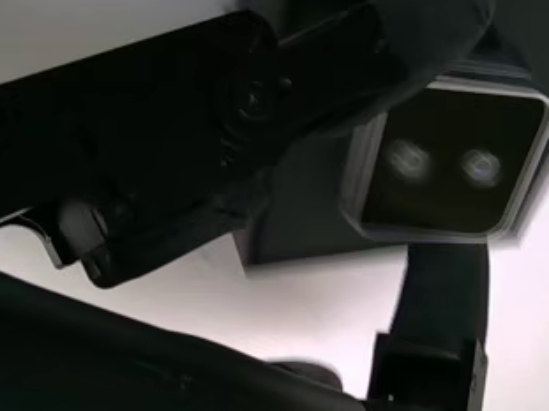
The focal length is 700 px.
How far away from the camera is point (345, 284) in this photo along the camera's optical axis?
25.3cm

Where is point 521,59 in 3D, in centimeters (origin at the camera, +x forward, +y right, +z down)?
(15.5, 5.6, -3.3)

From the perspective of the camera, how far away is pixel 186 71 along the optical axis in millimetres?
88

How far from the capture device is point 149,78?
0.086 meters

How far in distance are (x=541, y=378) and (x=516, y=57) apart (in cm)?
27.5

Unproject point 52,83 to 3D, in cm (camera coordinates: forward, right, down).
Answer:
(8.1, -2.5, -1.4)

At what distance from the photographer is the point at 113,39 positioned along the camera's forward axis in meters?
0.167

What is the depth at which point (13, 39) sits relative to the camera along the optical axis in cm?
16.0

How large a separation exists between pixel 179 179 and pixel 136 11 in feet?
0.299

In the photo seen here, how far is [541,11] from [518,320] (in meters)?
0.207

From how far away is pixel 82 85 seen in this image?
8.2 cm

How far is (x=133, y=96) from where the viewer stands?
0.085 m

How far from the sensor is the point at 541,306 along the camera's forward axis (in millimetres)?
321

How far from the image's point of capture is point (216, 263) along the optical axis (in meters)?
0.224

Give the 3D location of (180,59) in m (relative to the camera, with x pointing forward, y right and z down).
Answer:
(0.088, -0.012, -0.018)
